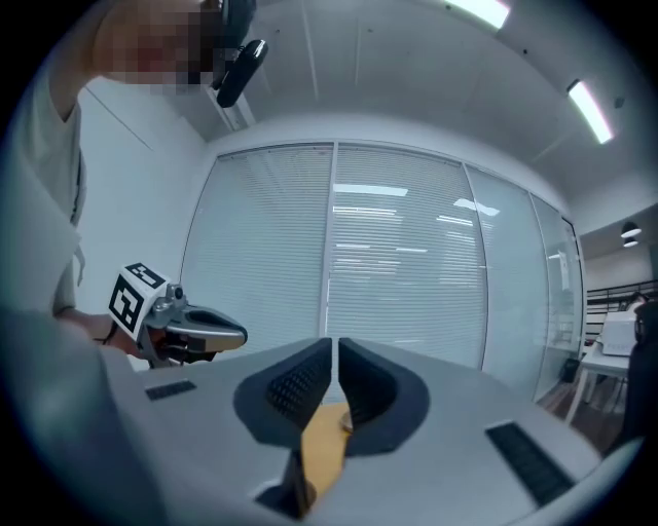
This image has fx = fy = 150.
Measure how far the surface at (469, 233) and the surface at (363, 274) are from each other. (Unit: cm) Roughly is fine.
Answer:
They're about 83 centimeters apart.
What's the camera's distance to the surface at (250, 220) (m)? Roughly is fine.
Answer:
0.93 meters.
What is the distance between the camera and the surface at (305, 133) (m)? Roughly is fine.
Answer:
Depth: 1.06 meters.
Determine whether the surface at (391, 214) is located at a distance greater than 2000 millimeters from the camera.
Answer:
No
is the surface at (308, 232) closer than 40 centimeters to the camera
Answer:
No
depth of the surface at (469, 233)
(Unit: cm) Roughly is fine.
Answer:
That's 87 centimeters.
